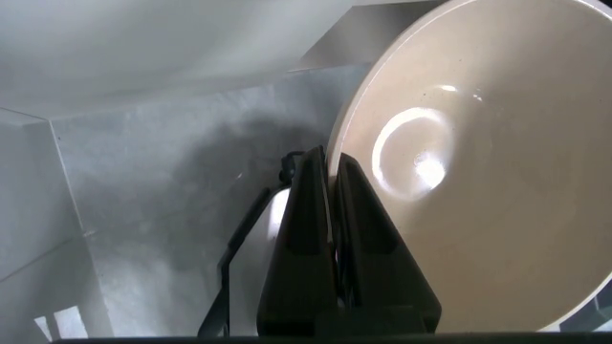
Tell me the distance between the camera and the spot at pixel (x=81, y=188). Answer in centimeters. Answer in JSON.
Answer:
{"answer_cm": 61.3}
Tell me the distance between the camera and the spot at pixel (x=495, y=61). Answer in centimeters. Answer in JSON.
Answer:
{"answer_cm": 14.8}
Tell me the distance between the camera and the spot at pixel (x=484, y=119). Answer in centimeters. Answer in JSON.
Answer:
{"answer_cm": 17.0}
